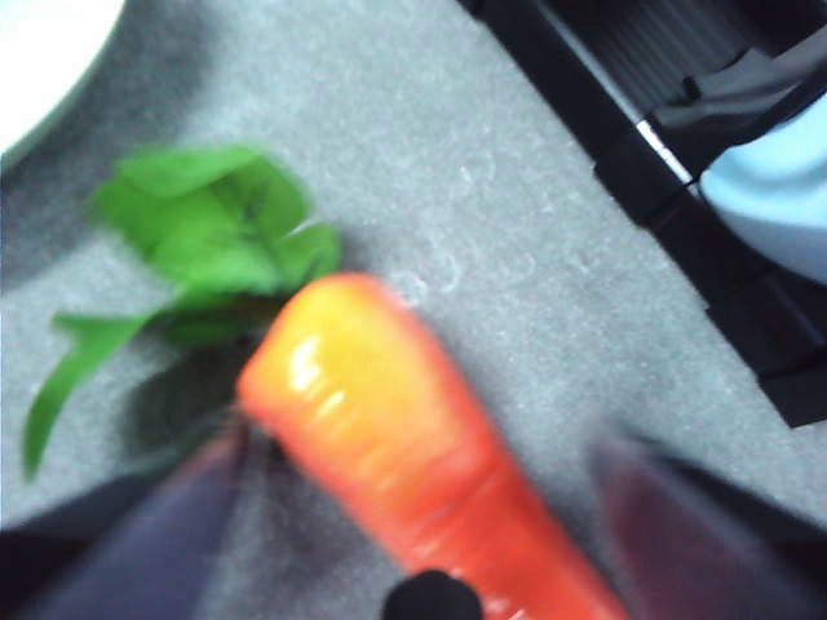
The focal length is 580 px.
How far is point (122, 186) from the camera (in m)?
0.12
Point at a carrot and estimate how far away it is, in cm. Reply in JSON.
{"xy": [349, 380], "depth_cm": 11.0}
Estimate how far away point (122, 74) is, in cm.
17.0
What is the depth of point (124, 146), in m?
0.16
